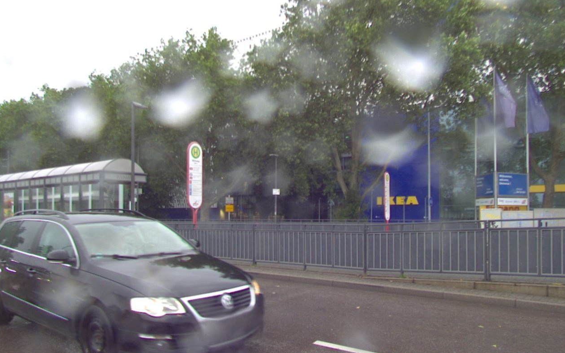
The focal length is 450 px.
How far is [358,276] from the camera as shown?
27.9 ft

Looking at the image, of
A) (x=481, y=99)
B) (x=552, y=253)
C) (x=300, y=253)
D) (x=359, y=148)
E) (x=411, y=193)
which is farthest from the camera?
(x=411, y=193)

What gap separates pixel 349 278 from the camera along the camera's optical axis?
8405 millimetres

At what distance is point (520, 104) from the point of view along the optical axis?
116 feet

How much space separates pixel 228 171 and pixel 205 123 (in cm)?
511

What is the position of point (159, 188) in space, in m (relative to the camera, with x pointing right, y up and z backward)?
(-13.82, -1.35, -49.58)

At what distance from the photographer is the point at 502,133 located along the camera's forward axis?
116 ft

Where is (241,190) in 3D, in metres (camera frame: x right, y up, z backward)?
(-5.94, -2.02, -64.20)

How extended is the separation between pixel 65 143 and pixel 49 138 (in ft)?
5.95

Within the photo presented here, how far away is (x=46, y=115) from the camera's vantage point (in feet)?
176

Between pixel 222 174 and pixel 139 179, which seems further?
pixel 222 174

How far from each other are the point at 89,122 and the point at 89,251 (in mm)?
40974

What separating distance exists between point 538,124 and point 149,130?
30683mm

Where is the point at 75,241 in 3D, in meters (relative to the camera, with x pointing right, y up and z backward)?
(-3.24, -0.98, -6.83)

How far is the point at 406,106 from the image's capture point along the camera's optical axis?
27.6 metres

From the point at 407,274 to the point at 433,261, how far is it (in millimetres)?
585

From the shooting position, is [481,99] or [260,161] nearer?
[481,99]

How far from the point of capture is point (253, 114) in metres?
35.2

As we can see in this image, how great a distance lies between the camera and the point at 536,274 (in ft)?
22.7

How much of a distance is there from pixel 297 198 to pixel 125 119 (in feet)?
64.5

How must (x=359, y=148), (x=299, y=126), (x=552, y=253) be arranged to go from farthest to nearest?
1. (x=359, y=148)
2. (x=299, y=126)
3. (x=552, y=253)

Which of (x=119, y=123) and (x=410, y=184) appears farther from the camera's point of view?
(x=410, y=184)

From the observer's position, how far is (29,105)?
63.4 m
